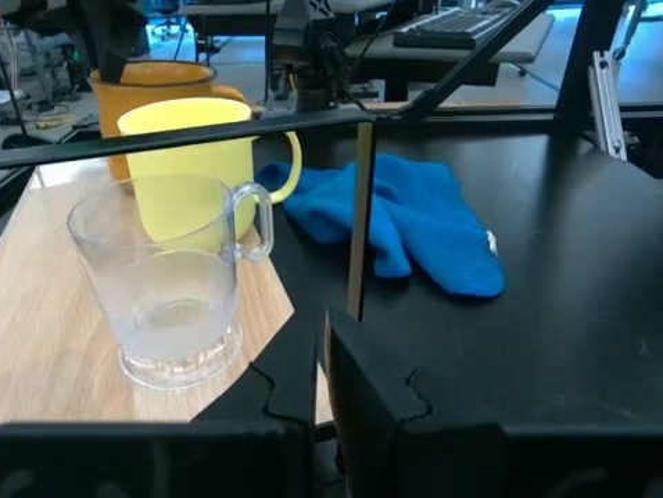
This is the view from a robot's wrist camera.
Query: What's the horizontal offset of the yellow mug seen at 218,160 from the tool tip in this view? Roughly is fine.
Result: left: 0.05 meters
Query: How much farther forward along the gripper's pointing direction is the yellow mug seen at 218,160 than the fingertips? Roughly is fine.
Result: 0.19 meters
